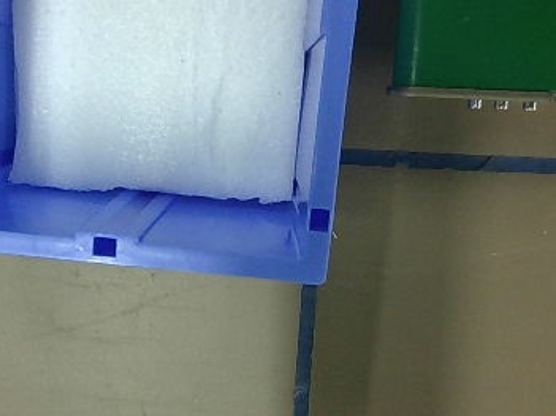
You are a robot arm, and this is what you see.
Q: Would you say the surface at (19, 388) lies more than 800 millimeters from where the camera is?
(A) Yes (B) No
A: (B)
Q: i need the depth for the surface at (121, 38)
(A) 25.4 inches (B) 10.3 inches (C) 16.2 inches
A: (C)
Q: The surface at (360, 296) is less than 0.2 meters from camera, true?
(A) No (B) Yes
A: (A)
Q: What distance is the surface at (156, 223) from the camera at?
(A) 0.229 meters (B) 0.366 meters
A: (B)
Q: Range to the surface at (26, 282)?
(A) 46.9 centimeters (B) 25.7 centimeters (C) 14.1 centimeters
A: (A)
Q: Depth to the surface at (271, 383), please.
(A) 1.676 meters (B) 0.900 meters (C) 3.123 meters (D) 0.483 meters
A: (D)
